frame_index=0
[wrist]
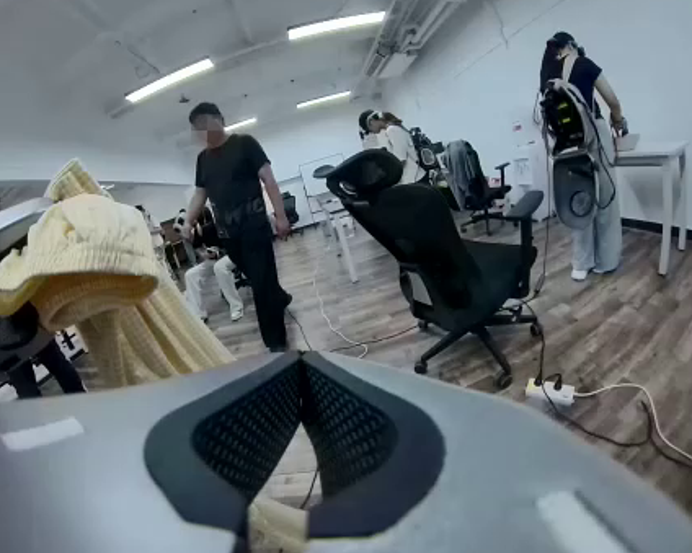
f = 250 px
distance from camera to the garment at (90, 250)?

0.10 m

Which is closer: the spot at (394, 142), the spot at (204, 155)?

The spot at (204, 155)

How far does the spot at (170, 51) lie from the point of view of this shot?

2.00 m

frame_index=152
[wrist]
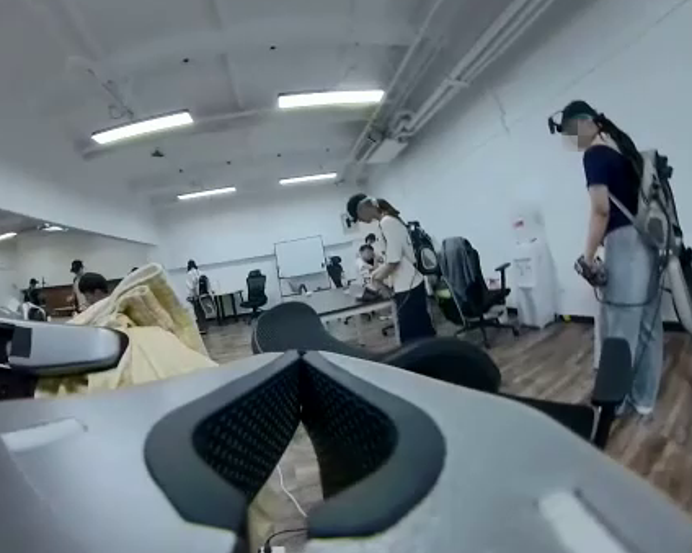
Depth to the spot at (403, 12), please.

1.86 m

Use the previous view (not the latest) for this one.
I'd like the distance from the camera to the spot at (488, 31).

1.96 m

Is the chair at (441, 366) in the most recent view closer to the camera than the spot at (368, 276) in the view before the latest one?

Yep

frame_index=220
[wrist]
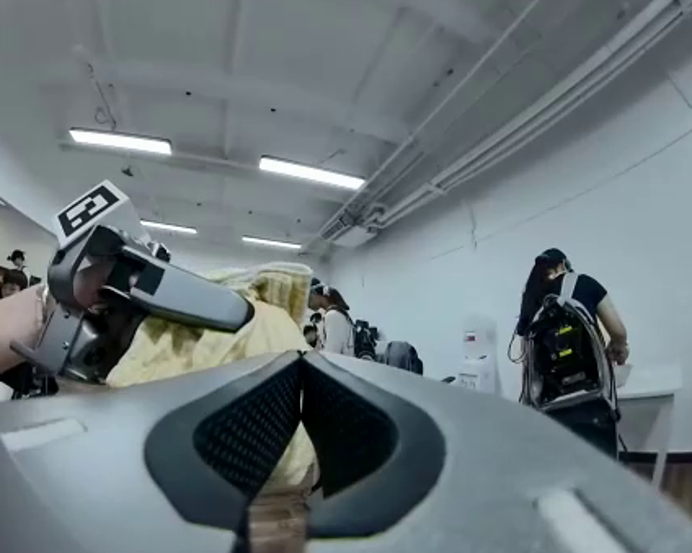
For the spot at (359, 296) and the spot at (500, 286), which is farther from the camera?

The spot at (359, 296)

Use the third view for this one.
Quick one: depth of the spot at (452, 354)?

2.88 m

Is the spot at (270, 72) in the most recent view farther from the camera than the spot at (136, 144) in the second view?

Nope

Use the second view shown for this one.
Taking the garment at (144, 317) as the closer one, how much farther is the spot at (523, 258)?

2.27 m

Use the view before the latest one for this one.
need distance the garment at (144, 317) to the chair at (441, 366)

0.23 m

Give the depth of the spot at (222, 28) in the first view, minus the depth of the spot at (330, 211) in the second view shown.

-3.59 m

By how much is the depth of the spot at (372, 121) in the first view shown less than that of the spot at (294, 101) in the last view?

0.30 m

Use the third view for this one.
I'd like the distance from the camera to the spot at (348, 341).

1.63 m

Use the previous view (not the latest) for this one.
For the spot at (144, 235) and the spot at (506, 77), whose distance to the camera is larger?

The spot at (144, 235)

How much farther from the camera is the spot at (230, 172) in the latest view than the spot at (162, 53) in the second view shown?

1.71 m

